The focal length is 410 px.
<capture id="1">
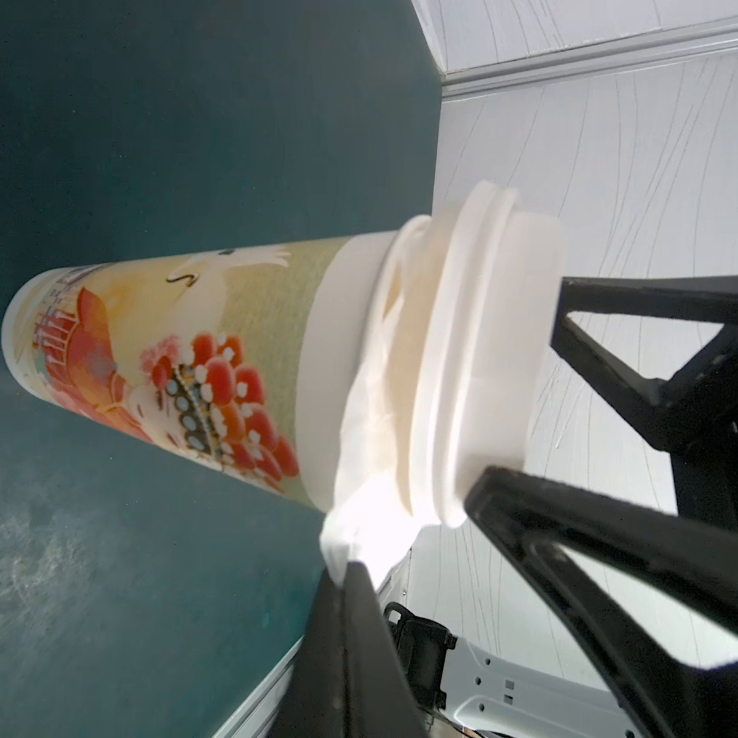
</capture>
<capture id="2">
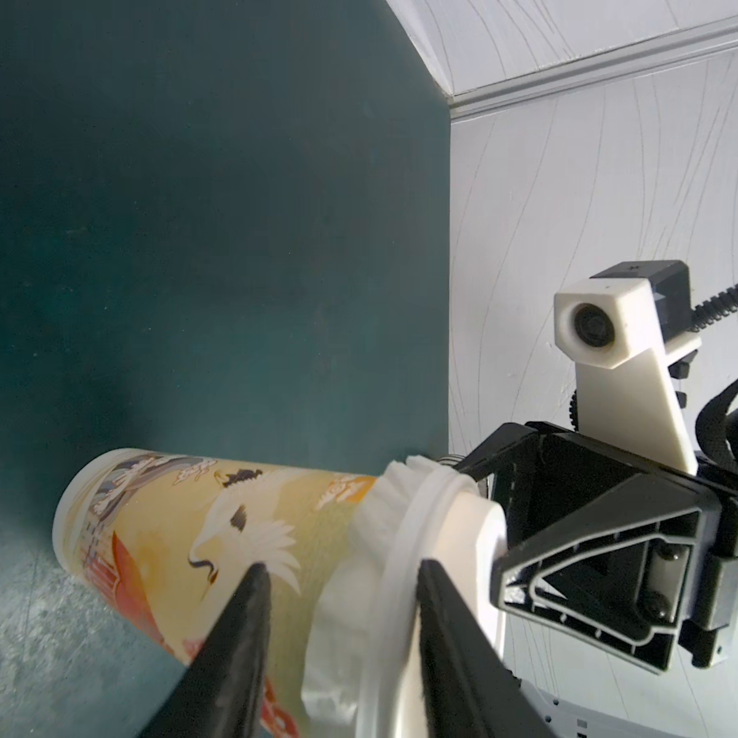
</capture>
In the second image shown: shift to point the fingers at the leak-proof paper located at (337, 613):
0.1 centimeters left; 0.4 centimeters down
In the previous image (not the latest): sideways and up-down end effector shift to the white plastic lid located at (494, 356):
2.9 centimeters right; 5.2 centimeters up
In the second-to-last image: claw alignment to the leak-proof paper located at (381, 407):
0.7 centimeters right; 4.3 centimeters up
